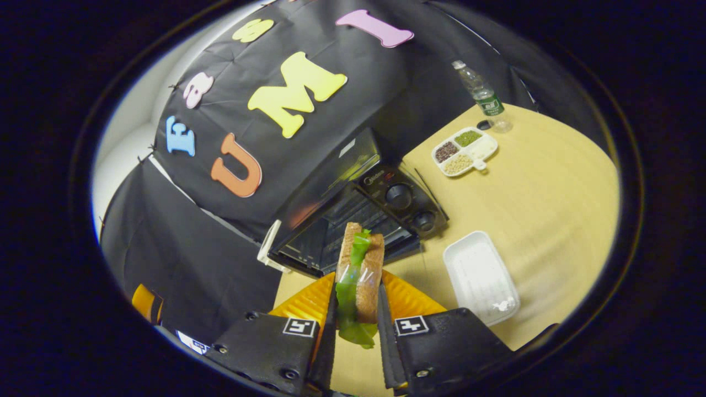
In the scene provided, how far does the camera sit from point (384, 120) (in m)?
0.551

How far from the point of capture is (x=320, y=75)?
1.511ft

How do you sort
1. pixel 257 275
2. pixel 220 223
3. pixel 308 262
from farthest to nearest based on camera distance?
pixel 220 223 → pixel 257 275 → pixel 308 262

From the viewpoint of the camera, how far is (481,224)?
0.812ft

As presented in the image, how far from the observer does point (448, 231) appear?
11.59 inches

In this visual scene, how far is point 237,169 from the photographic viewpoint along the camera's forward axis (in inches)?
27.76

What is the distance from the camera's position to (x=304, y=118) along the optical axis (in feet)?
1.870

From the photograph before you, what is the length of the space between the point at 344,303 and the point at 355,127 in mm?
611

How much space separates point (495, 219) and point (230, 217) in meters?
1.220

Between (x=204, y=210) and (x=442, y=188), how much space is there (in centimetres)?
133.6

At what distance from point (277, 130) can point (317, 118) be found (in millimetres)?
176

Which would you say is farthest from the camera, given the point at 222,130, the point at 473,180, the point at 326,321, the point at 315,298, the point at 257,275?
the point at 257,275

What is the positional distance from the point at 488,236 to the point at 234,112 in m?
0.937

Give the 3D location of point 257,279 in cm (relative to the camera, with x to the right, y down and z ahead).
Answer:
(-54.7, 49.1, 79.3)

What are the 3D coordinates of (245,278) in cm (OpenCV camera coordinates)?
(-60.9, 48.2, 76.2)

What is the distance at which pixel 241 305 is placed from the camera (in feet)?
2.565

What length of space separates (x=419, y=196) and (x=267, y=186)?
0.727 m

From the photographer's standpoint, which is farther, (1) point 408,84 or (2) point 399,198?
(1) point 408,84

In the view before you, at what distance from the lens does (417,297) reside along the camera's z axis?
0.088 meters

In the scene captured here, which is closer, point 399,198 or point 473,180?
point 399,198

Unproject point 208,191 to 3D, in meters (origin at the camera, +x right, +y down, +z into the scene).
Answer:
(-0.875, -0.077, 0.780)

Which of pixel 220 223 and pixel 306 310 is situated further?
pixel 220 223

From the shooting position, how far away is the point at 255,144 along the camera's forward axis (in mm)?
633
